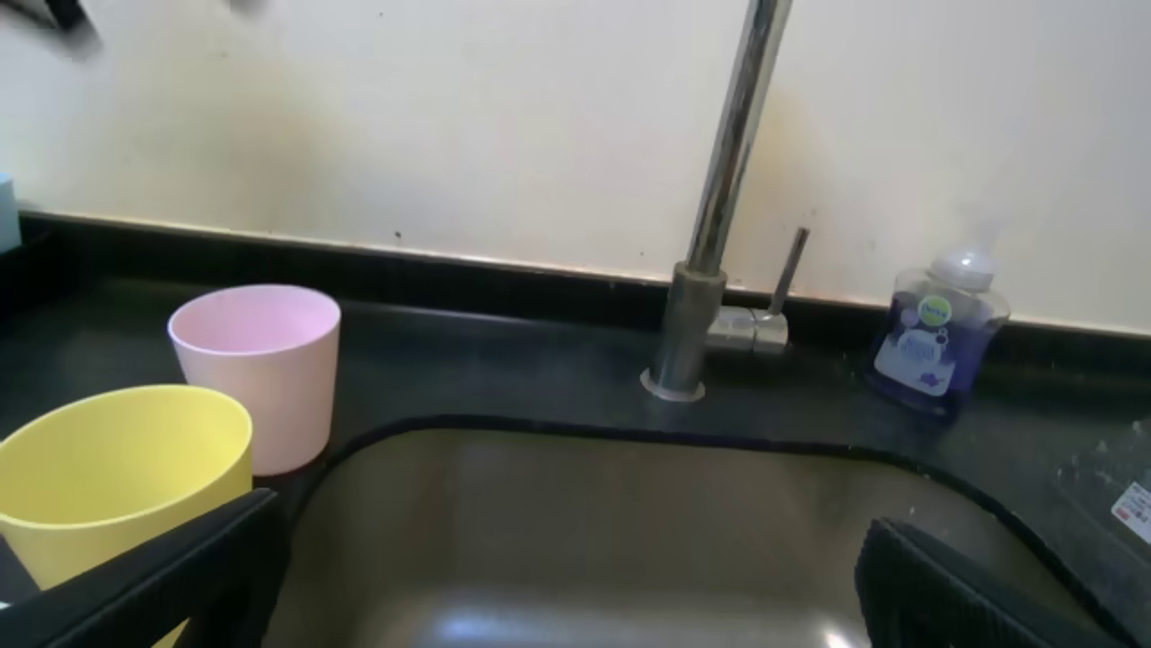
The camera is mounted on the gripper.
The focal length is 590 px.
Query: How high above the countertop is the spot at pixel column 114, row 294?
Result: 0.000 m.
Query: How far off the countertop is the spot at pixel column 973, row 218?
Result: 0.123 m.
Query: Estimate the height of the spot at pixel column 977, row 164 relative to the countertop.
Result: 0.165 m.
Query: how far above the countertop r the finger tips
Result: 0.162 m.
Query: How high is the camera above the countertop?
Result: 0.239 m.
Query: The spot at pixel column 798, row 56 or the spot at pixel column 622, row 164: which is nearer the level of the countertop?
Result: The spot at pixel column 622, row 164.
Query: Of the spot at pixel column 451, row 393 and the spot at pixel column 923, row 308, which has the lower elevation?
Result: The spot at pixel column 451, row 393.
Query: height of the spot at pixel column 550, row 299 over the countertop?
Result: 0.022 m.
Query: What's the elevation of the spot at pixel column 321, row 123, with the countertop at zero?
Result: 0.136 m.
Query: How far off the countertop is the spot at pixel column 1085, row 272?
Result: 0.088 m.
